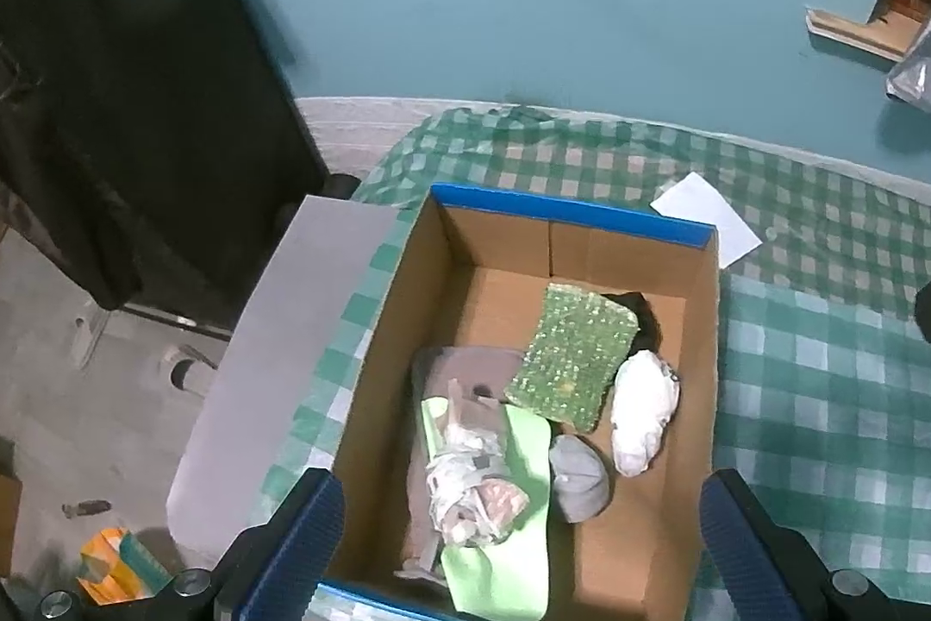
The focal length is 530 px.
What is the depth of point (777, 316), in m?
0.46
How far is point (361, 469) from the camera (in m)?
0.35
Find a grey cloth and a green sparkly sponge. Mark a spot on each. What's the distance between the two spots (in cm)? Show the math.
Grey cloth: pixel (471, 366), depth ≈ 42.8 cm
Green sparkly sponge: pixel (571, 357), depth ≈ 41.5 cm
Gap in the image plane ≈ 8.0 cm
Depth gap = 42.8 − 41.5 = 1.3 cm
Total distance = √(gap in the image plane² + depth gap²) = √(8.0² + 1.3²) = 8.1 cm
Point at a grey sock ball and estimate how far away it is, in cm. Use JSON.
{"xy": [579, 478], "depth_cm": 36.5}
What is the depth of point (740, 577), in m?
0.09
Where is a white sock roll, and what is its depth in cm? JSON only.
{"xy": [641, 409], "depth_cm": 38.9}
